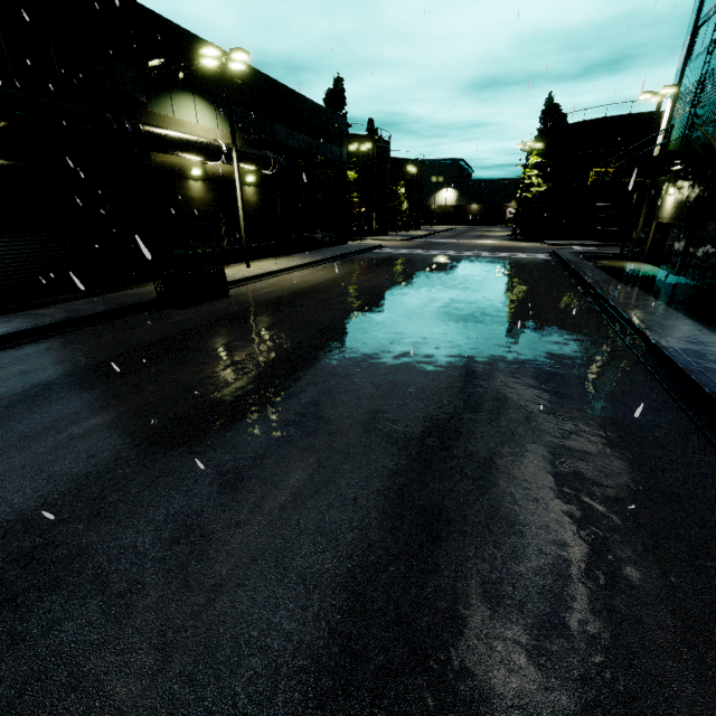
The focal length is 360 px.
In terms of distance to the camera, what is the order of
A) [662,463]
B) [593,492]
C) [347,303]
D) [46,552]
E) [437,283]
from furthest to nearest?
[437,283], [347,303], [662,463], [593,492], [46,552]

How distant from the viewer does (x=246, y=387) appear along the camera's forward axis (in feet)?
23.0

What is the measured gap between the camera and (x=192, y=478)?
4617 mm

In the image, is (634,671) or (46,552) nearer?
(634,671)

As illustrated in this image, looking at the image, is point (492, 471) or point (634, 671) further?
point (492, 471)

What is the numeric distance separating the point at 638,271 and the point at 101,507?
24.3 metres

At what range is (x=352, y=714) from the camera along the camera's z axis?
244 centimetres

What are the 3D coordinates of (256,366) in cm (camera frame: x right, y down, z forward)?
(-226, 19, 800)

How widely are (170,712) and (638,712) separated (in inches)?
126

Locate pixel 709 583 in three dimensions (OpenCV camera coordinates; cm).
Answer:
(324, 207, 329)

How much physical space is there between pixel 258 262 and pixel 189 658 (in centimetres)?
2252

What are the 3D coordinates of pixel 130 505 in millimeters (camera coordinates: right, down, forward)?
(-2665, 1722, 4191)

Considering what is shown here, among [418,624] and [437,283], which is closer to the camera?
[418,624]

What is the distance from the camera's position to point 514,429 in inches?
223

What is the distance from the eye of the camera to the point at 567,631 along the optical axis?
292 centimetres

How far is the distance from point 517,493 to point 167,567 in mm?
3897

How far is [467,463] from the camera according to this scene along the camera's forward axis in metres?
4.88

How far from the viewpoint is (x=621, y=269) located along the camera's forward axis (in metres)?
20.0

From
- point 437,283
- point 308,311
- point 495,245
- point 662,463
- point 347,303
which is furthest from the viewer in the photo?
point 495,245

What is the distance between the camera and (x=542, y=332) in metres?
10.2

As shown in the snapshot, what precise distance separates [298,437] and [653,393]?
667 cm

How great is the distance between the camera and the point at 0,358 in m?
8.45

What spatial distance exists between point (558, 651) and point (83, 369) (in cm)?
933
